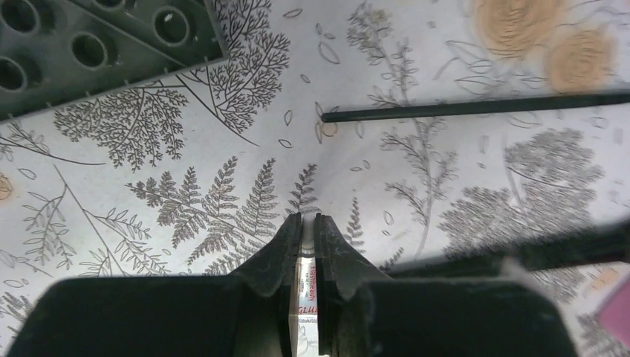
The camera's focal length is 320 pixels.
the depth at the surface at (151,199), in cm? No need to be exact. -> About 16 centimetres.
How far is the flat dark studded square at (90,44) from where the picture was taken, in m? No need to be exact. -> About 0.12 metres.
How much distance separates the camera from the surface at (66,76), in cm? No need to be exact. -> About 12 centimetres.
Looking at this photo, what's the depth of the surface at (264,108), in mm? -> About 141 millimetres.
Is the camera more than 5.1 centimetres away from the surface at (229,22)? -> Yep.
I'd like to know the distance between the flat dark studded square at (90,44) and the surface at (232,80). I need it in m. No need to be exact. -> About 0.05 metres.
